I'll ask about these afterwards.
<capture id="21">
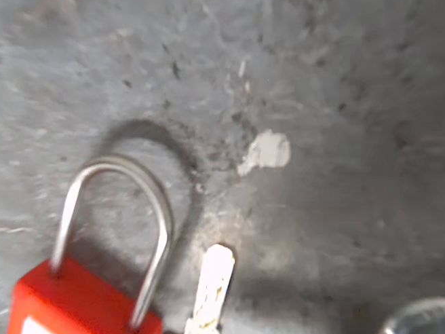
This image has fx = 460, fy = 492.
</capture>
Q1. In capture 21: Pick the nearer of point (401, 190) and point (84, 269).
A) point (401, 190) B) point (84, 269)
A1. A

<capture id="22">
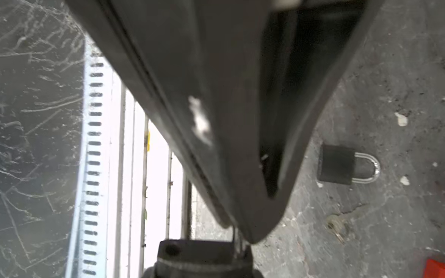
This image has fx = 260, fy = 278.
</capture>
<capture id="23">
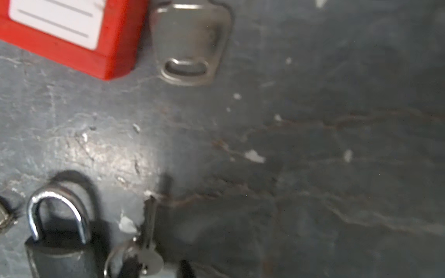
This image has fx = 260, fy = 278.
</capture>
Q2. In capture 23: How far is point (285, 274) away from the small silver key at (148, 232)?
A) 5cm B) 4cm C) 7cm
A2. A

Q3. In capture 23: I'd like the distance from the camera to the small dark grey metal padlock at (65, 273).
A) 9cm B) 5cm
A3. A

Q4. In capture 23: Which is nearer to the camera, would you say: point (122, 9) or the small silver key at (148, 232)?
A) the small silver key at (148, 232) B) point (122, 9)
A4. B

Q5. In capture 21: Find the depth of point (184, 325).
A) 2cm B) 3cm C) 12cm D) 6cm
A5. C

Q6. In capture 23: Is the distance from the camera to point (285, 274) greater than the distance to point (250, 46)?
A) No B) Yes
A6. B

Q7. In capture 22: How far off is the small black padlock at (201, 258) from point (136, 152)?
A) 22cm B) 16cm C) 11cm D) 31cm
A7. A

